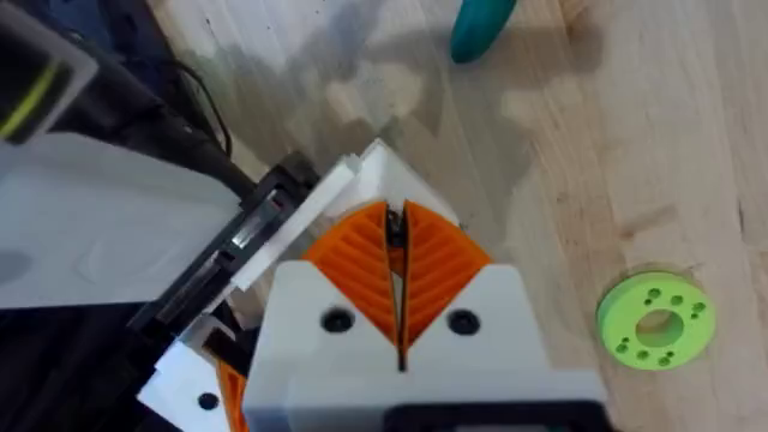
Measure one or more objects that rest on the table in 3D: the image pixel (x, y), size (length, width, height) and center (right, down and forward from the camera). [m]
green plastic disc: [657, 321], [0.092, 0.085, 0.021], [0.229, 0.087, 0.374] m

